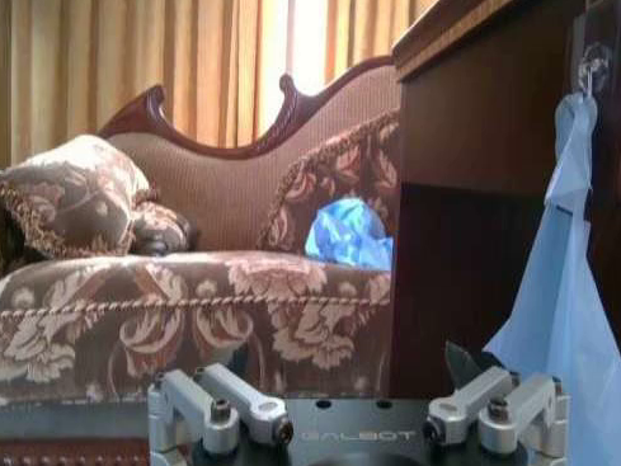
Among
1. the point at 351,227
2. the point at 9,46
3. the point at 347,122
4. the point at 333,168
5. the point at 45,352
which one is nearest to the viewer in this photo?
the point at 45,352

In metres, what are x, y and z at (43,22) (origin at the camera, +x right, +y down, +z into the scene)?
(-1.408, -0.836, 2.196)

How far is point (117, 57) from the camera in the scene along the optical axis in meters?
2.24

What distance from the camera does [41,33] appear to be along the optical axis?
7.175 feet

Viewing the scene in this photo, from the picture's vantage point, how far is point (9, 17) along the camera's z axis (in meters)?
2.18

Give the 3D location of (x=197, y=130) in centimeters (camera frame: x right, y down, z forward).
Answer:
(-62.1, -42.7, 229.4)

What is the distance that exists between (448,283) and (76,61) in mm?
2289

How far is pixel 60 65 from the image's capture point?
2213 mm

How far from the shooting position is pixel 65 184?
42.96 inches

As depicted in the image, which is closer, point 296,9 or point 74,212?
point 74,212

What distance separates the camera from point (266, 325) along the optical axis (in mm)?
944

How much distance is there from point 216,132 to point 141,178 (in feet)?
2.52

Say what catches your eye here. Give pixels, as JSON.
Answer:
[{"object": "large flat blue bag", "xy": [560, 323]}]

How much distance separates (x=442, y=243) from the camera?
1.920 feet

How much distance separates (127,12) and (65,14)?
1.025 feet

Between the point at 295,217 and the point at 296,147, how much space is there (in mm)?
395

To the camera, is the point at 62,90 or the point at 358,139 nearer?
the point at 358,139

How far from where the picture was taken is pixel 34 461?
3.199 ft
